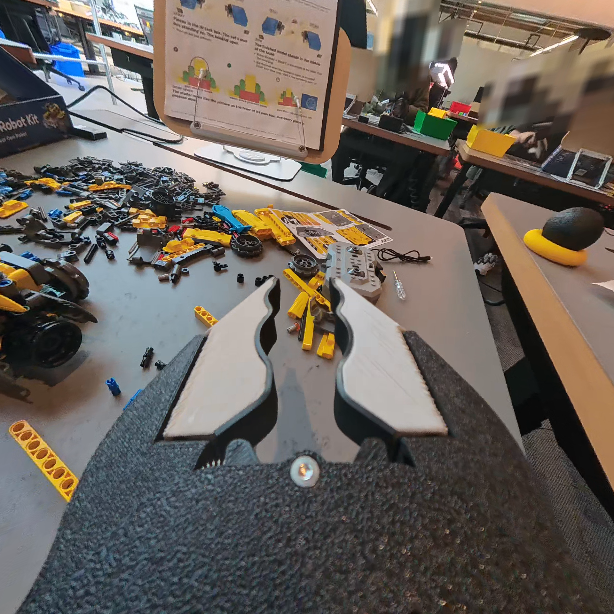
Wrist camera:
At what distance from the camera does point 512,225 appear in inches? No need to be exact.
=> 15
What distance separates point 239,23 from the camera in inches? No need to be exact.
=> 17
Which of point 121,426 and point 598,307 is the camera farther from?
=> point 598,307
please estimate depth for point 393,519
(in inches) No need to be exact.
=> 2
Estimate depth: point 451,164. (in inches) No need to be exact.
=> 143
